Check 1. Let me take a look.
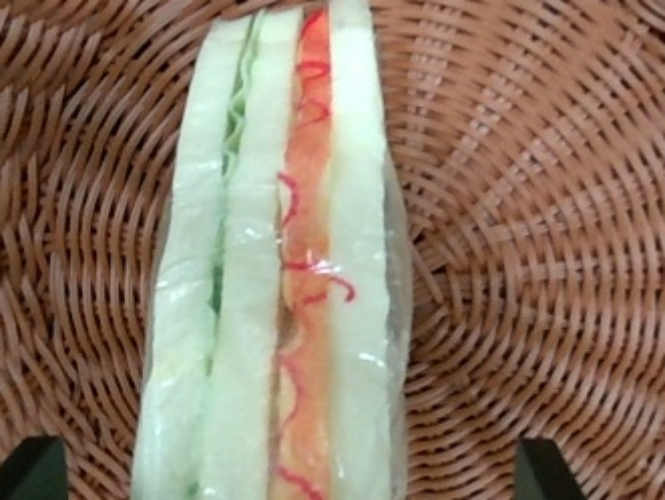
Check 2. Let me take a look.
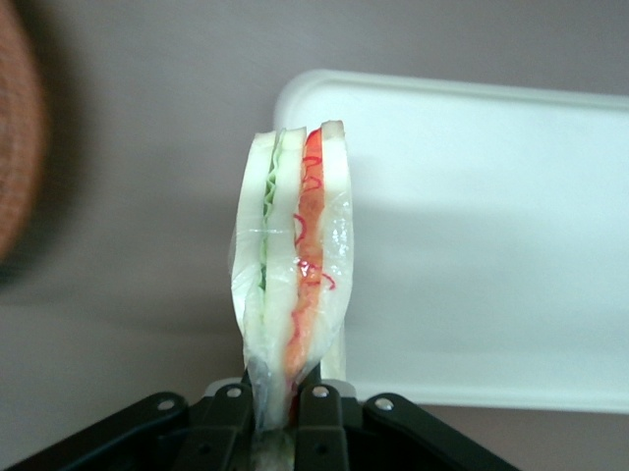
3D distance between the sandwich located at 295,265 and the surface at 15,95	20.1 centimeters
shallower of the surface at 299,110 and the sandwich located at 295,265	The sandwich located at 295,265
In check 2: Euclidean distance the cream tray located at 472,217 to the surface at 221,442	26.5 centimeters
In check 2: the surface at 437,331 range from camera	32.8 centimeters
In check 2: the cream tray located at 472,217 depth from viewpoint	30.1 centimeters
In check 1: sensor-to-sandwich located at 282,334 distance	15.9 centimeters
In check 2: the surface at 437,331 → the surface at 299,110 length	21.5 centimeters
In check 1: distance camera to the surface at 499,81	22.5 centimeters
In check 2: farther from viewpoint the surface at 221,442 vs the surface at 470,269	The surface at 470,269
